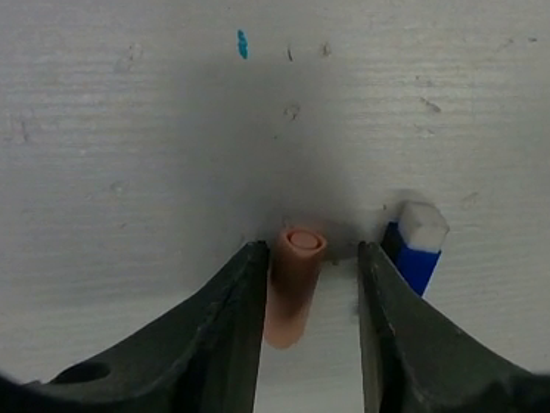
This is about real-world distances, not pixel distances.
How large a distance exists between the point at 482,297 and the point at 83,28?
0.13 metres

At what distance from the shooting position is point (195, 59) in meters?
0.13

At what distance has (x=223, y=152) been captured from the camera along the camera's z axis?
0.456ft

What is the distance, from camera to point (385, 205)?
0.15m

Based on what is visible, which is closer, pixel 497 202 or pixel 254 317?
pixel 254 317

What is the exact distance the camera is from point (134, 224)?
0.15 meters

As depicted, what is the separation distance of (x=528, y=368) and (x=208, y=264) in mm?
109

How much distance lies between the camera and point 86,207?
5.70 inches

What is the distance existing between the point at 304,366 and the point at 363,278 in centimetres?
6.4

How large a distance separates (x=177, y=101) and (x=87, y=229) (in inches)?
1.59

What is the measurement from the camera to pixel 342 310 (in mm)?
165

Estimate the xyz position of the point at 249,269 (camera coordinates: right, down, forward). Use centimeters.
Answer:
(-0.5, 1.3, 12.2)

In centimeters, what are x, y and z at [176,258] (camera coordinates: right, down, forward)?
(-2.5, 1.3, 15.4)

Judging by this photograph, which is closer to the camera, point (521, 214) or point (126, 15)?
point (126, 15)

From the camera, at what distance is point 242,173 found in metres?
0.14

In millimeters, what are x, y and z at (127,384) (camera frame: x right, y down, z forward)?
(-17, 20, 71)

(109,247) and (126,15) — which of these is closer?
(126,15)

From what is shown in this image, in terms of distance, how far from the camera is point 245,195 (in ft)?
0.48

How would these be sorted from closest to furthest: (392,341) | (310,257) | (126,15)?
(392,341) → (126,15) → (310,257)

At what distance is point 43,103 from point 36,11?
0.067 ft

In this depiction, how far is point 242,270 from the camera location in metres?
0.12

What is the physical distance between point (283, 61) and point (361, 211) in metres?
0.04

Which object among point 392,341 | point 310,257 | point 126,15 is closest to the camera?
point 392,341
